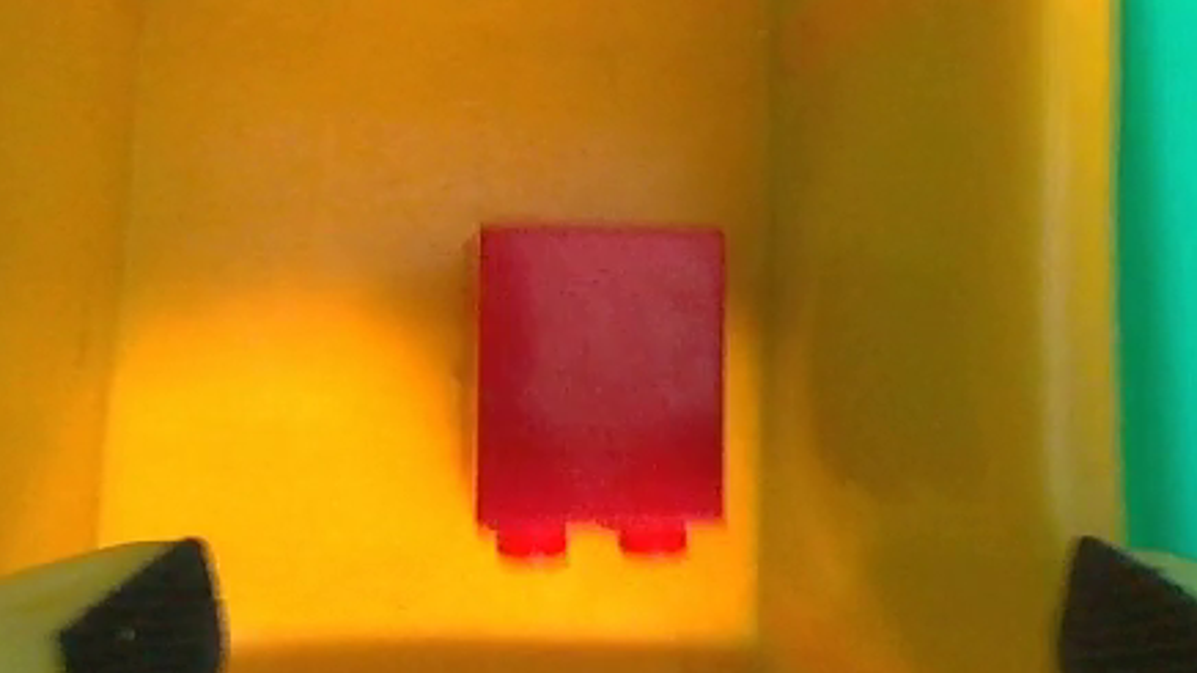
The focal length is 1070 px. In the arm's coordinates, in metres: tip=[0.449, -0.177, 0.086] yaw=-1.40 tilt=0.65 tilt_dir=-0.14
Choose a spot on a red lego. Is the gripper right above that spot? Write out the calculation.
Red lego: at (599, 314)
Spot straight below the gripper: (569, 532)
Gap right in the picture ≈ 0.004 m
Gap up in the picture ≈ 0.027 m
Picture right, in the arm's axes = (cos(yaw), sin(yaw)) = (cos(-1.40), sin(-1.40)) = (0.170, -0.985)
Picture up, in the arm's axes = (-sin(yaw), cos(yaw)) = (0.985, 0.170)
Move = gap right × picture right + gap up × picture up = 0.004 × (0.170, -0.985) + 0.027 × (0.985, 0.170) = (0.027, 0.001) m
New position = tip + move = (0.449, -0.177) + (0.027, 0.001) = (0.476, -0.176) m
Distance to move = √(0.027² + 0.001²) = 0.027 m
Lined up (within 0.02 m)? 0.027 ≥ 0.02, so no
